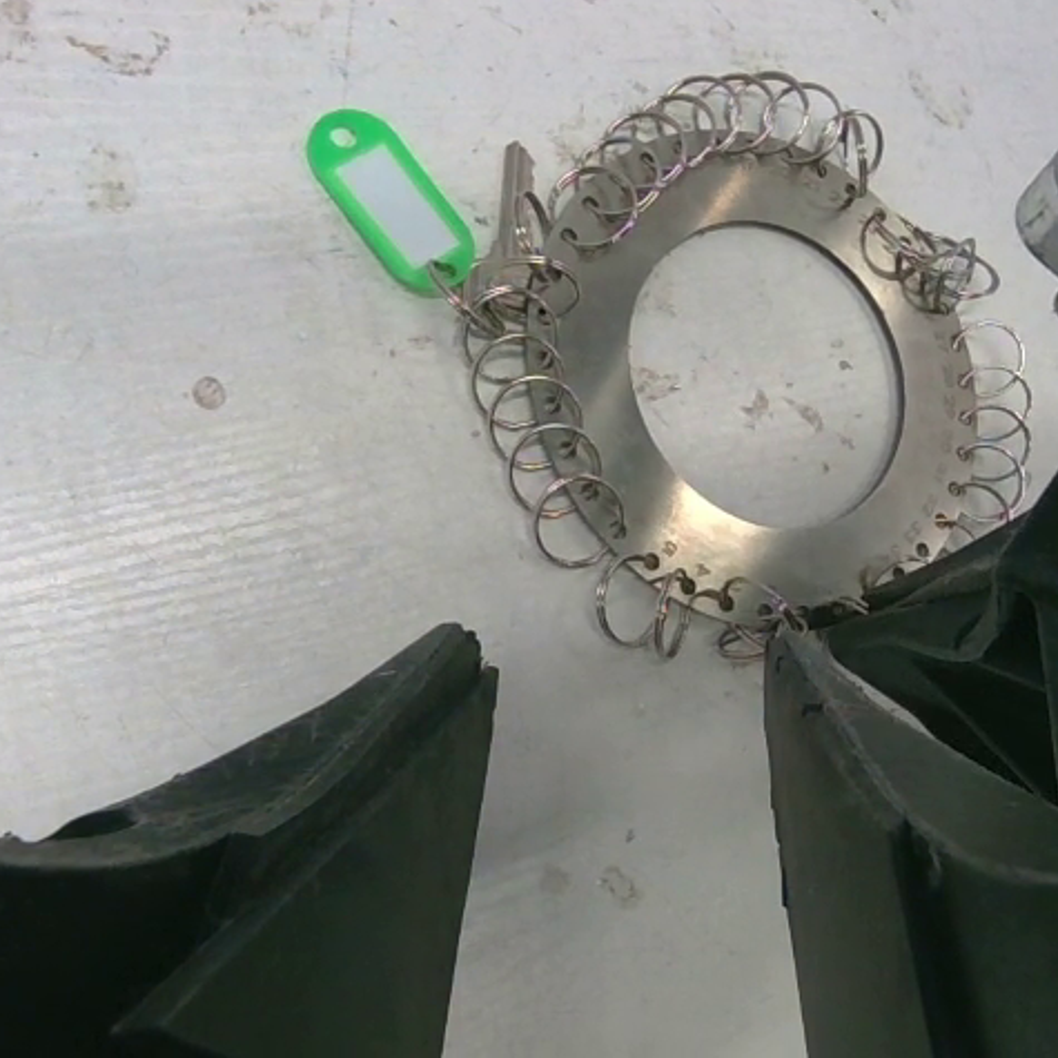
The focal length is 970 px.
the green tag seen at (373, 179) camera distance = 0.23 meters
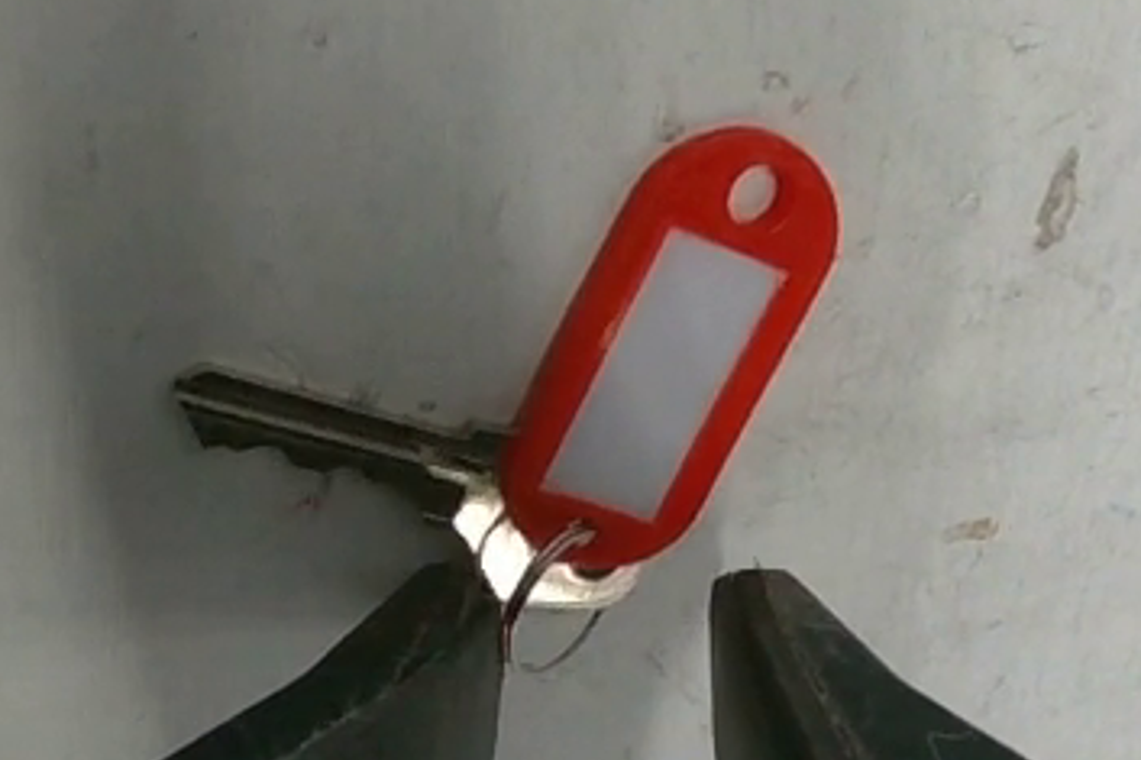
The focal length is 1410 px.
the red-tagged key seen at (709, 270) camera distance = 0.14 meters
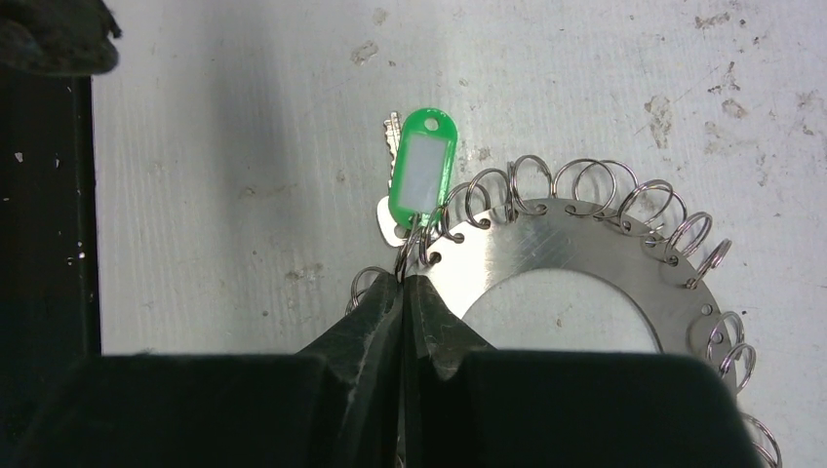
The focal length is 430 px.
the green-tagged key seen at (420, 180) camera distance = 0.16 meters
